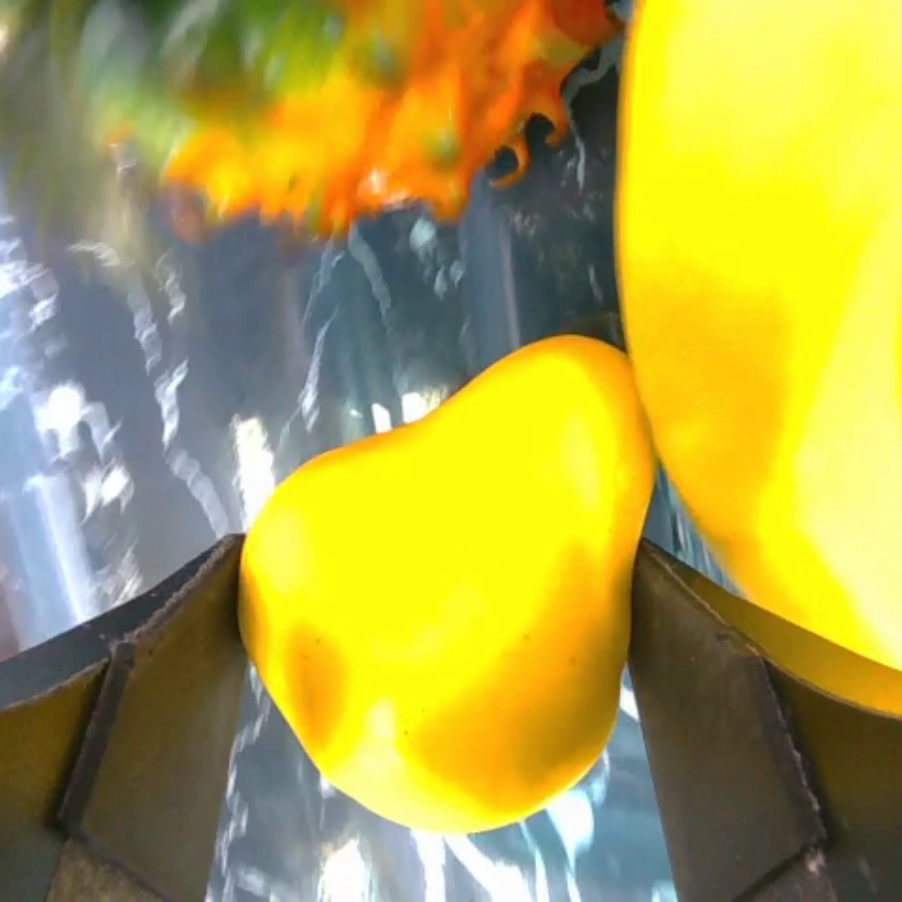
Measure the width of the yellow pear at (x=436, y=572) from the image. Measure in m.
around 0.071 m
